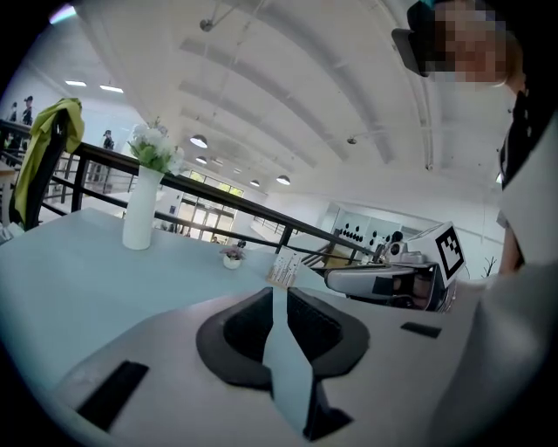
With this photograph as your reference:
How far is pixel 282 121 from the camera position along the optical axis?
10.722 ft

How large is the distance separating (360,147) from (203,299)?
170.06 inches

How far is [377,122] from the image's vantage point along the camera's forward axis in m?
2.019

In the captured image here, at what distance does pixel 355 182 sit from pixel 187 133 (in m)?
6.600

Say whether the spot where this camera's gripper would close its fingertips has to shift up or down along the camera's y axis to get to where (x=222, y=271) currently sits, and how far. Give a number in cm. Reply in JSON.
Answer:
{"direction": "down", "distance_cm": 10.9}

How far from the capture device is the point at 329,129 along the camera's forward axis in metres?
2.979

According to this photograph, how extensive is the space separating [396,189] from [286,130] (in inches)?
144.19

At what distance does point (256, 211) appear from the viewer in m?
0.814

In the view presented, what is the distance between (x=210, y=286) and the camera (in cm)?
30.7

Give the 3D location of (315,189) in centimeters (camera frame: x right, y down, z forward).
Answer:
(137.8, -132.3, 494.4)

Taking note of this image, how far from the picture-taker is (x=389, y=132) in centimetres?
203.5

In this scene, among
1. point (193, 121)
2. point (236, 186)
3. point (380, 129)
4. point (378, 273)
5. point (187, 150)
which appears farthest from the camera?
point (236, 186)

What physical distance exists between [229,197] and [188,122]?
5.536 m

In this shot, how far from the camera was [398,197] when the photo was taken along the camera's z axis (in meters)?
2.845

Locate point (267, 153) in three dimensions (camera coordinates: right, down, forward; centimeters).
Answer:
(-50.9, -282.3, 494.2)

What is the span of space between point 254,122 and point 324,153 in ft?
8.274

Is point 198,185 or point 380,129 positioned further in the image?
point 380,129

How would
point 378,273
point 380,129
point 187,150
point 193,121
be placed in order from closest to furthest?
1. point 378,273
2. point 380,129
3. point 193,121
4. point 187,150

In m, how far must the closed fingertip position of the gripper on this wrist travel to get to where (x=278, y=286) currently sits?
0.390

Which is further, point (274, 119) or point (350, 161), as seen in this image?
point (350, 161)

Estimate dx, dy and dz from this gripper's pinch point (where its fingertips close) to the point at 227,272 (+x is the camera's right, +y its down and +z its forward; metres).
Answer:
(-0.185, 0.115, 0.299)

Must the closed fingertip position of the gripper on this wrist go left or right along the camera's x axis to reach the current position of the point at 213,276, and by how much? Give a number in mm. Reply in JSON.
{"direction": "left", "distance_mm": 209}

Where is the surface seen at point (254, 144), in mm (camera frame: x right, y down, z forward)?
(-990, -3027, 4586)

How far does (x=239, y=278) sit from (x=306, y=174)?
560.4 cm

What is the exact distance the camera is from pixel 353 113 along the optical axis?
2.134 m

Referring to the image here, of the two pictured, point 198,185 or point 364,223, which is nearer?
point 198,185

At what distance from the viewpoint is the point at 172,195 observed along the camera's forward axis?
496.9 centimetres
